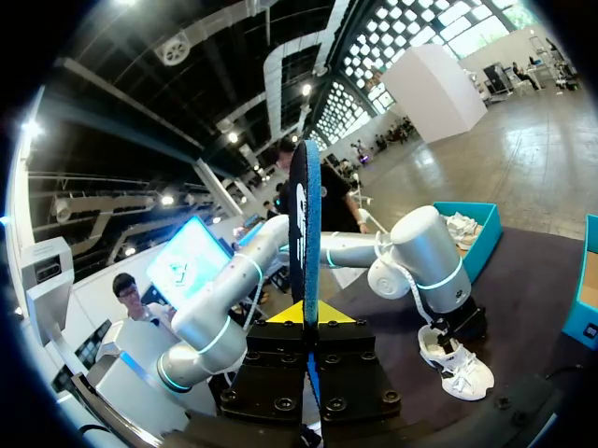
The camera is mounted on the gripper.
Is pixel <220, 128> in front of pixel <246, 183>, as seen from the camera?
yes
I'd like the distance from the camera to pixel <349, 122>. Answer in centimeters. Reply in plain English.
The z-distance from the camera to pixel <349, 122> is 727 centimeters.
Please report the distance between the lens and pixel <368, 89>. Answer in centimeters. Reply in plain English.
Pixel <368, 89> is at a depth of 586 centimeters.
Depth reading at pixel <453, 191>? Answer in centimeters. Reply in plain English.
From the lens, pixel <453, 191> is about 237 centimeters away.
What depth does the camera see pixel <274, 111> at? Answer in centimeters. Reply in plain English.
The z-distance from the camera to pixel <274, 111> is 620 centimeters.
